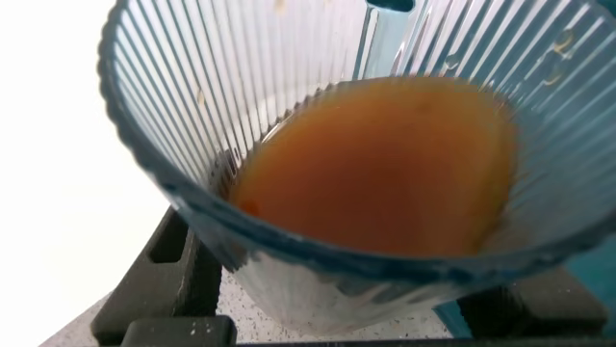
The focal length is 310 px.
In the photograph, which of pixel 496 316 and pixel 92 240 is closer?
pixel 496 316

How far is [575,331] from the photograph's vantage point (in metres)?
0.065

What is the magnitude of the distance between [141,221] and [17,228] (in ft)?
0.338

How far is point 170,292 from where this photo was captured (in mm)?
72

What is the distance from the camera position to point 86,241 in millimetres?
325

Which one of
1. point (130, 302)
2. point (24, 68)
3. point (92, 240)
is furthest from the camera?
point (92, 240)

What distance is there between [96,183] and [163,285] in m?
0.269

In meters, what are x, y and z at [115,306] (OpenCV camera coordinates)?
(-0.041, 0.030, 0.068)

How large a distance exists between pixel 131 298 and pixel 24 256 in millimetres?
341

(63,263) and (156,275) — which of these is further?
(63,263)

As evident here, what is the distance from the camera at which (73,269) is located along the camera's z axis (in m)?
0.342

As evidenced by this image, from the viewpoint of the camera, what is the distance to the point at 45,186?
0.892 ft

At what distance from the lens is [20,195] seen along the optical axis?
10.56 inches

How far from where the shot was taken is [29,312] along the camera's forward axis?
0.356 meters

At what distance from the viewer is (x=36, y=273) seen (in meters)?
0.326

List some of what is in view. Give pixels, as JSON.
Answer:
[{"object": "cup", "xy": [192, 115]}]

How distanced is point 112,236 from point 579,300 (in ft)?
1.248

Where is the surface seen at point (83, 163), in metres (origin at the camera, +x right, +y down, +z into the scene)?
(-0.194, -0.008, 0.273)
